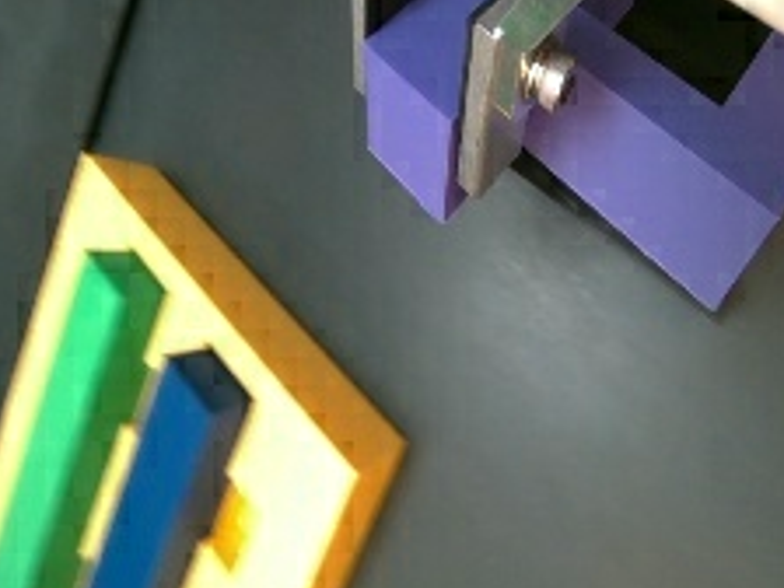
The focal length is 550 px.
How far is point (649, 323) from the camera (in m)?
0.24
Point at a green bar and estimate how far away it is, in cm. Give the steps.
Position in the image: (96, 376)
Edge pixels: (28, 449), (98, 472)
Size in the image = sqrt((98 - 28)^2 + (472 - 449)^2) = 74 px
True size: about 3.9 cm
Depth = focal length * true size / size in the image = 550 * 3.9 / 74 = 29.0 cm
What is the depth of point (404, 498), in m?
0.29
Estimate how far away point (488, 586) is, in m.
0.27
